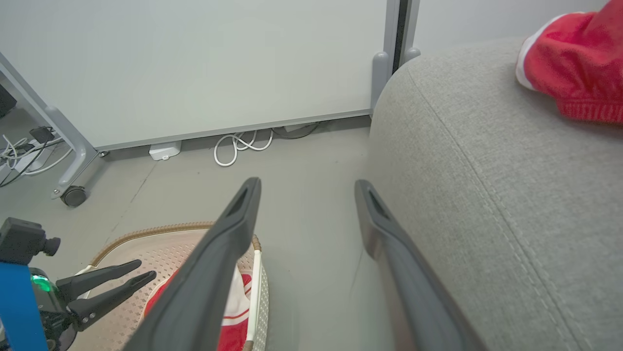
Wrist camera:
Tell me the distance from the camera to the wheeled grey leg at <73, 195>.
68.6cm.
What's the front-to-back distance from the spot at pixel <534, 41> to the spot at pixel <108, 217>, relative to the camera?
46.4cm.
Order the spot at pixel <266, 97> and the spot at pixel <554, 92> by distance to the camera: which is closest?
The spot at pixel <554, 92>.
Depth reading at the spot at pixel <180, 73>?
61.7cm.
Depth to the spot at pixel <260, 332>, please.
32.6cm.
